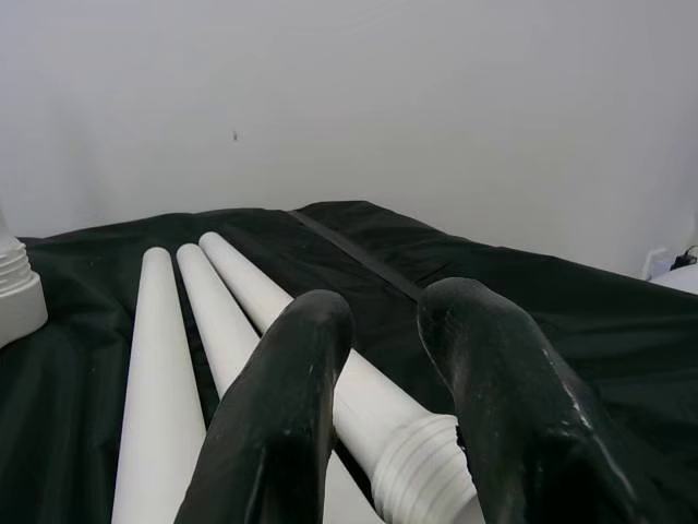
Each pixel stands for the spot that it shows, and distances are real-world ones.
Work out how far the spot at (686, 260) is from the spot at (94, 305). My estimate is 104.4 centimetres.
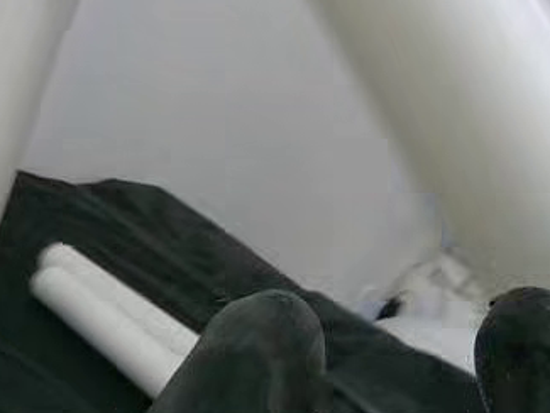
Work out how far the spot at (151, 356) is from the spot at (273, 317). My estimate is 33.2 centimetres.
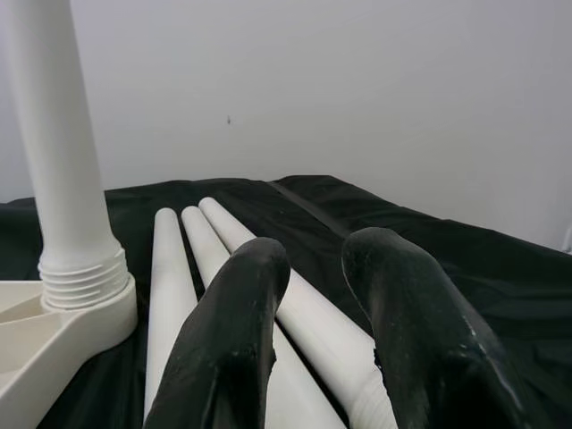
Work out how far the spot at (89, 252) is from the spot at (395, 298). My estimate is 21.2 centimetres.
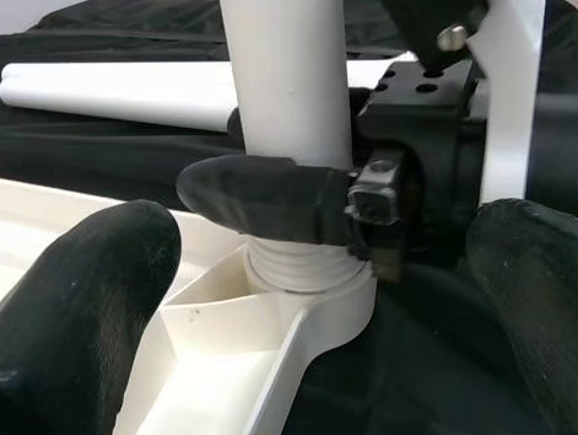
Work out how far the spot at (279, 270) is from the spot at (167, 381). My estimate is 6.6 centimetres.
